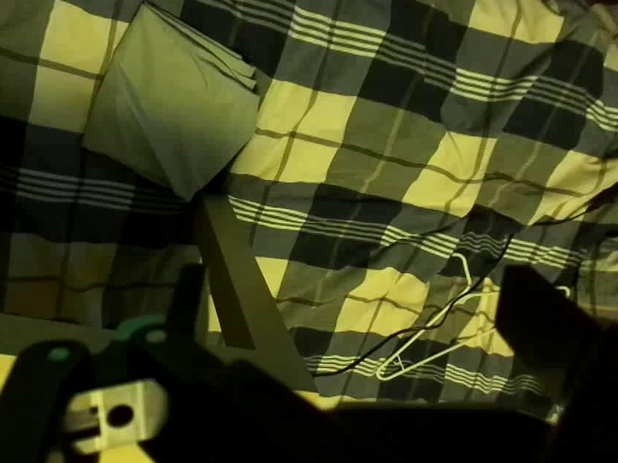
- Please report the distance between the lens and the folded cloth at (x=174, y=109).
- Around 69.7 centimeters
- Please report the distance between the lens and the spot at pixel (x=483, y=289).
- Around 108.9 centimeters
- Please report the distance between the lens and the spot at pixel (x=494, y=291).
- Around 109.7 centimeters
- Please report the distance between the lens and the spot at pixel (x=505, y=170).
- Around 95.4 centimeters
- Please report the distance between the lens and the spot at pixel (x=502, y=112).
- Around 88.1 centimeters
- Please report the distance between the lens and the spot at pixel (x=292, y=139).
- Around 78.7 centimeters
